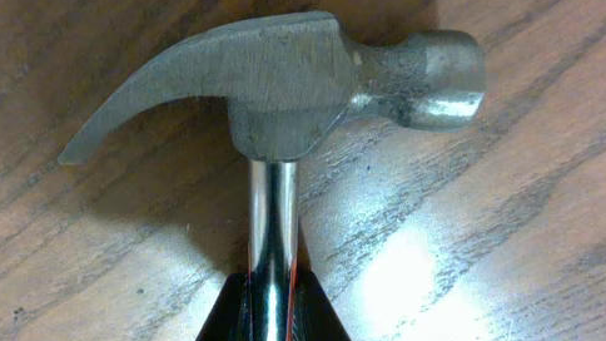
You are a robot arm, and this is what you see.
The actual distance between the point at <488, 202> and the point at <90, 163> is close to 8 cm.
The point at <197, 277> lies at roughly 9 cm from the camera.
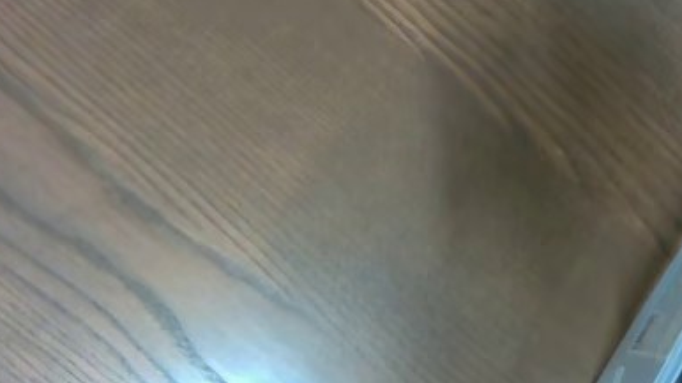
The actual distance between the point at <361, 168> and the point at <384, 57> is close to 8 cm.
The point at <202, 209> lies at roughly 39 cm from the camera.
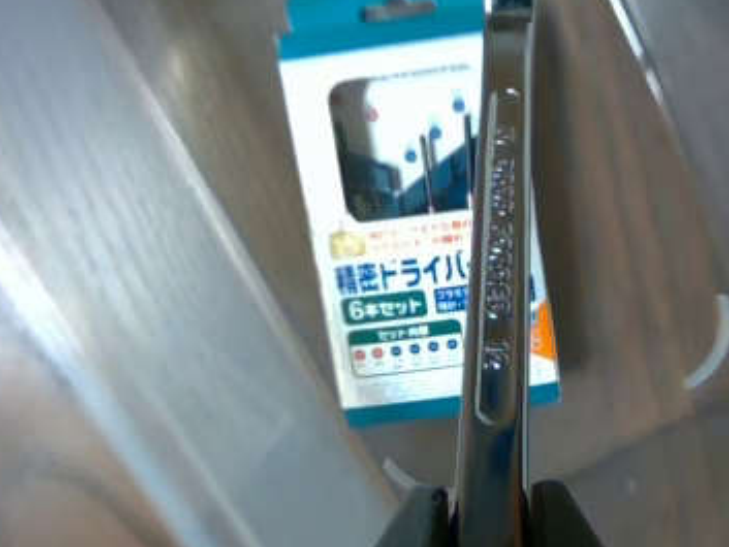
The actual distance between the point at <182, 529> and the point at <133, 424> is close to 5 cm.
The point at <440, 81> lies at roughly 21 cm from the camera.
